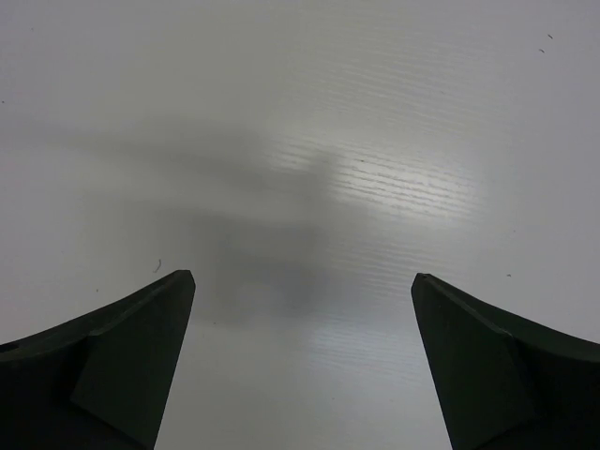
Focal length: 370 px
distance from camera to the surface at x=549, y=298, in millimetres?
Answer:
It's about 259 millimetres away.
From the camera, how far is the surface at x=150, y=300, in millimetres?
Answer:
Somewhere near 111 millimetres.
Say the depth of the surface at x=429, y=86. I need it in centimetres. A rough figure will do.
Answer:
Somewhere near 24 centimetres.
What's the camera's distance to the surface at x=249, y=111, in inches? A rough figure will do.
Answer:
Roughly 10 inches from the viewpoint.
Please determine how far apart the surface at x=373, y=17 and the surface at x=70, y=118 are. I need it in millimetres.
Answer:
Straight line: 216 millimetres.
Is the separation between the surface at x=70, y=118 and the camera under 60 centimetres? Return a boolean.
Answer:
True
